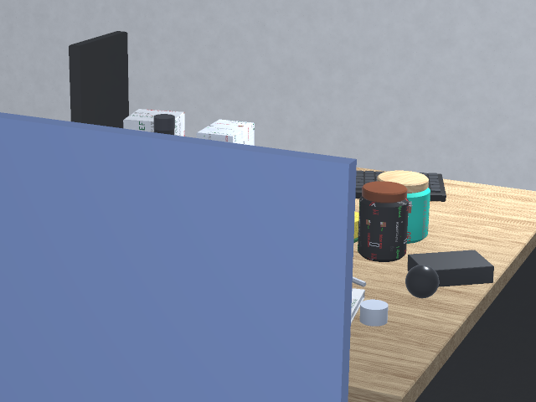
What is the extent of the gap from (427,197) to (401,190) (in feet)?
0.344

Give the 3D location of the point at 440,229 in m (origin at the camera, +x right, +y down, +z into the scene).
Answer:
(0.278, 0.047, 2.091)

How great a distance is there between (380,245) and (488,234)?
237 millimetres

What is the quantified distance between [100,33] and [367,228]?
4.165 m

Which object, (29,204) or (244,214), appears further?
(29,204)

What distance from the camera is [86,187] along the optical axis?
4.354 ft

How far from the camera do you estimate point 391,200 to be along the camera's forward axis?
6.268 feet

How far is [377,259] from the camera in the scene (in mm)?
1935

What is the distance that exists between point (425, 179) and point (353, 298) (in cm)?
32.9

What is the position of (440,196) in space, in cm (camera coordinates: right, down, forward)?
(29.6, -0.8, 223.3)

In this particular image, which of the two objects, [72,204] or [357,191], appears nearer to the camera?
[72,204]

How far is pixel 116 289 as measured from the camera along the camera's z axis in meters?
1.346

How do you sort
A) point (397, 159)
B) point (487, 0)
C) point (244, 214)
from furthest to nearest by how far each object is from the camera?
point (397, 159)
point (487, 0)
point (244, 214)

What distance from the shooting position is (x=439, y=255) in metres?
1.894

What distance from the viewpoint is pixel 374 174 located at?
92.17 inches

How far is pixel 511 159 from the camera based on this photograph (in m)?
5.212

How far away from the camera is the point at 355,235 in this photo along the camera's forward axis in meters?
2.020
